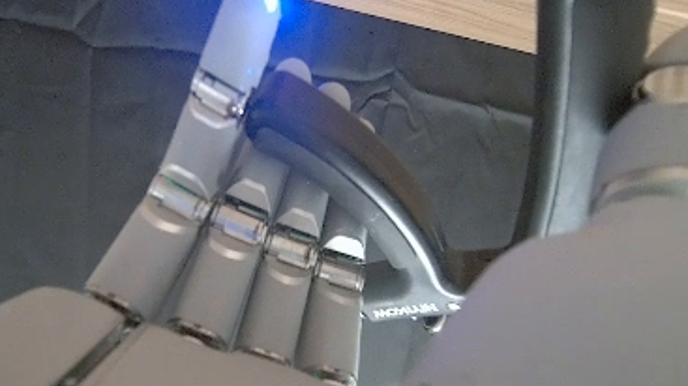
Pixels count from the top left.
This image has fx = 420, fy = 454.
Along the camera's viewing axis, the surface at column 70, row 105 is 21.0 inches out.
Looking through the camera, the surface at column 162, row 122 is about 21.2 inches away.
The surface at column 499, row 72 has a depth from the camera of 22.5 inches.
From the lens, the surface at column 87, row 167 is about 21.1 inches away.
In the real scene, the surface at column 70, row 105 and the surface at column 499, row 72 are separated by 21.8 inches, point to point.
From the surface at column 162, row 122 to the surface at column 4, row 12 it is 9.5 inches.
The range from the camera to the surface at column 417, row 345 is 22.6 inches.
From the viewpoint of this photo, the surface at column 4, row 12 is 20.6 inches away.
